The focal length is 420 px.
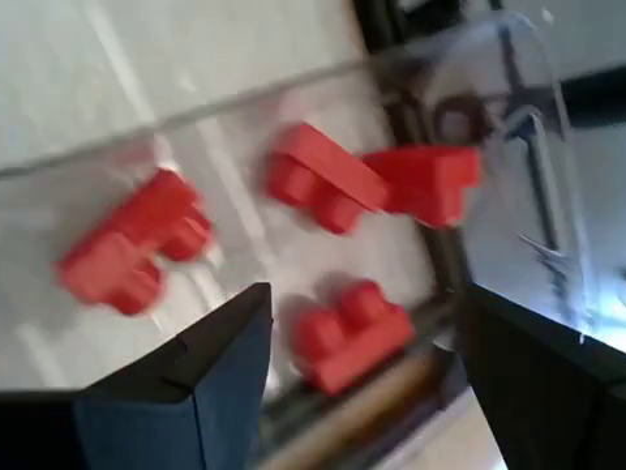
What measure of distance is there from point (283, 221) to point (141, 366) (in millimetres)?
188

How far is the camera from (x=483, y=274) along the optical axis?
0.307 meters

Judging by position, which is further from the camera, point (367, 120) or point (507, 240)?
point (507, 240)

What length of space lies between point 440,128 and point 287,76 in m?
0.105

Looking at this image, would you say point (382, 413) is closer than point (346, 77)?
No

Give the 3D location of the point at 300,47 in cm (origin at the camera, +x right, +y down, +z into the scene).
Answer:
(-0.7, -11.0, 24.7)

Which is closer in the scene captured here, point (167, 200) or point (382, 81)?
point (167, 200)

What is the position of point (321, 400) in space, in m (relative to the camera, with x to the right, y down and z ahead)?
(0.005, 0.102, 0.260)

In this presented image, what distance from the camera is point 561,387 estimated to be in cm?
6.5

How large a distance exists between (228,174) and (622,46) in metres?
2.352

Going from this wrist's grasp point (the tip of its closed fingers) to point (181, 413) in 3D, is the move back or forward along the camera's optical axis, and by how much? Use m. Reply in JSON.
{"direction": "back", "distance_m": 0.054}

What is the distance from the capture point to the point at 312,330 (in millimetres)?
240

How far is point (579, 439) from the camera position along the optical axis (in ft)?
0.201

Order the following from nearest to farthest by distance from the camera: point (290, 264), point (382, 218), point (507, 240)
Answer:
point (290, 264)
point (382, 218)
point (507, 240)

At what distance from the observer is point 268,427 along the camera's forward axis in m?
0.245

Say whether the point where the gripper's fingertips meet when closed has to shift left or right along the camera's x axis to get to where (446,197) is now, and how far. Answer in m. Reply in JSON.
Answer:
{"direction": "right", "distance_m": 0.061}

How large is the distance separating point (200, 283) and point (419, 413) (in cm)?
18.6

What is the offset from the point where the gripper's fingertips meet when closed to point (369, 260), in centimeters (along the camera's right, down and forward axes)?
(2.5, -0.2, 16.9)

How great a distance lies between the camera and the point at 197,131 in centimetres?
22.3

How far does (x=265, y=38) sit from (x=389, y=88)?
0.083 metres

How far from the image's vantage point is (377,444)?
0.286 m

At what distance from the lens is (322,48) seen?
0.253 m

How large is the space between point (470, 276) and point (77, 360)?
250 mm

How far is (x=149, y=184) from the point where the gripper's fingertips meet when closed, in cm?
12.2

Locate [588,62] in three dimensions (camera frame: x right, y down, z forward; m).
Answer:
(1.184, -0.741, 1.769)

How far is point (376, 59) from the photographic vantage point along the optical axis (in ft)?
0.872

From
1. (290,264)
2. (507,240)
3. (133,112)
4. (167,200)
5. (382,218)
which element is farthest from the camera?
(507,240)
